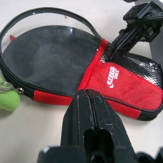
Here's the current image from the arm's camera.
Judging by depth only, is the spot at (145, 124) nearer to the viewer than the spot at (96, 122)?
no
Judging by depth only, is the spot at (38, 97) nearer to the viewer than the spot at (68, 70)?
yes
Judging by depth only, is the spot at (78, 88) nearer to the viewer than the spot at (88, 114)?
no
